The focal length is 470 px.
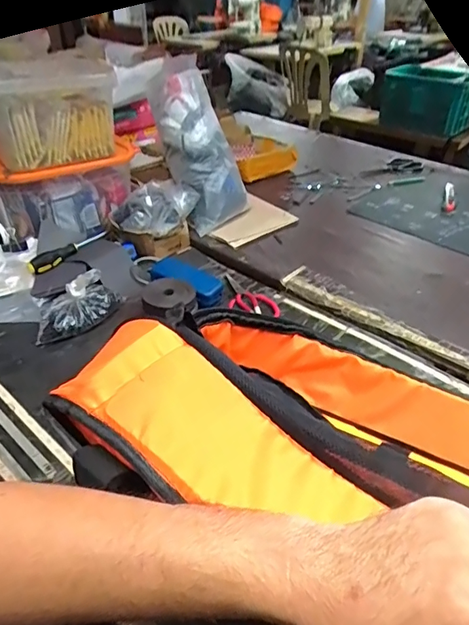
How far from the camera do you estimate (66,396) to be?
1.194 ft

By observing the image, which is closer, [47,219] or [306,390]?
[306,390]

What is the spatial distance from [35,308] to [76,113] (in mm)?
378

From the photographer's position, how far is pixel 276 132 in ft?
5.202

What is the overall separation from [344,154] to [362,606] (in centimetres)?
159.0

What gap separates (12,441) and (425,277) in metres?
0.846

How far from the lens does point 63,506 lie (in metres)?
0.289

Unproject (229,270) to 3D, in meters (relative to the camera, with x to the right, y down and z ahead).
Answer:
(-0.011, -0.093, 1.032)

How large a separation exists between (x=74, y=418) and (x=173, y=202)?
755 millimetres

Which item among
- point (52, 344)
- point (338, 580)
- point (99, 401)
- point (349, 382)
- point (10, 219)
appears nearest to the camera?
point (338, 580)

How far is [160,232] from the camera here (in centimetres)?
101.3

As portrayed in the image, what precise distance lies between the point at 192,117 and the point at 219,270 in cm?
35.3

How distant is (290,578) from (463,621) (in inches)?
3.15

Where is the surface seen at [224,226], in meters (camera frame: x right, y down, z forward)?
(-0.025, -0.209, 1.137)

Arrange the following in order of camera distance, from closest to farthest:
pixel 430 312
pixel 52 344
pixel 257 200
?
pixel 52 344, pixel 430 312, pixel 257 200

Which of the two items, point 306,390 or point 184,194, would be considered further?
point 184,194

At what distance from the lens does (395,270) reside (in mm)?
1045

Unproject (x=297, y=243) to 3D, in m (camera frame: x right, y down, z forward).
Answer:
(0.145, -0.161, 1.092)

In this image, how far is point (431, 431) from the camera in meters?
0.640

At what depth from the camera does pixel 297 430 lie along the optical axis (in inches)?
15.09

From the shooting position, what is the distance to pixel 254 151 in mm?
1460

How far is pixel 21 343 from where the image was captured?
80.1 centimetres
